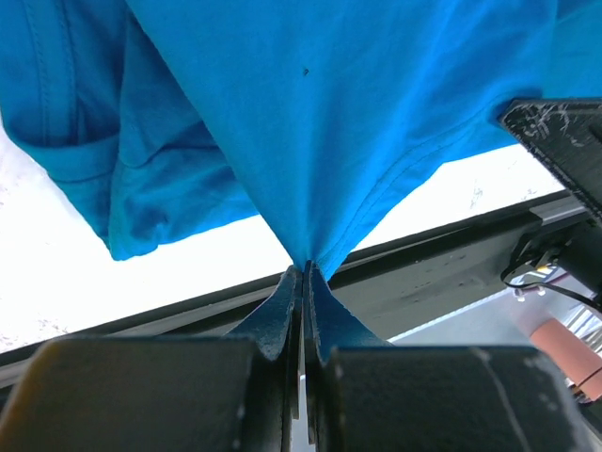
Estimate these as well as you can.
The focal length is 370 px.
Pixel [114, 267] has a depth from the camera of 18.9 centimeters.
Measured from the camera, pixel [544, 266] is 44.4 centimeters away.
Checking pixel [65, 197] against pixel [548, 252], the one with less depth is pixel [65, 197].
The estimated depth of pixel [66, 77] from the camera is 12.5 centimeters.
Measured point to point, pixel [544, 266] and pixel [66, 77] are 49.9 centimeters apart.
